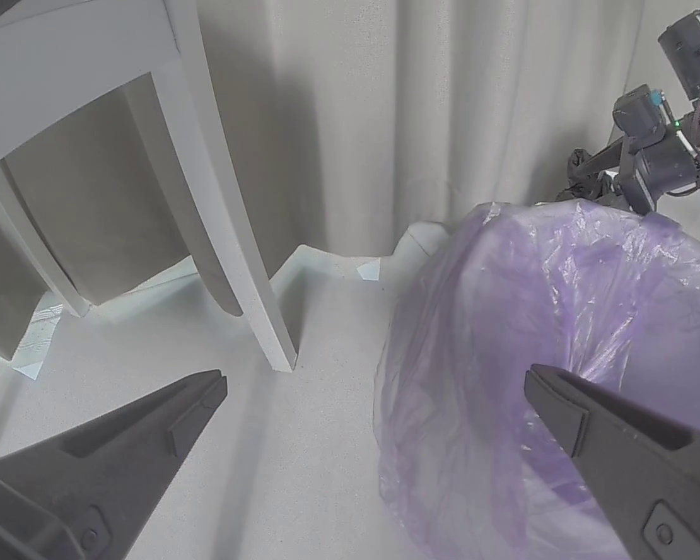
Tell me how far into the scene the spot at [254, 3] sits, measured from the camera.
0.245 meters
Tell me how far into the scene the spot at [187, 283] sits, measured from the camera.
0.514 meters
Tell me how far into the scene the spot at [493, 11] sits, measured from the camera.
0.259 meters
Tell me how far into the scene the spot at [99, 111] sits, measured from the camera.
0.292 meters
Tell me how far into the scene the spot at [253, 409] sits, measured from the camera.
0.372 meters
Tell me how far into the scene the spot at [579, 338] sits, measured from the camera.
0.225 meters
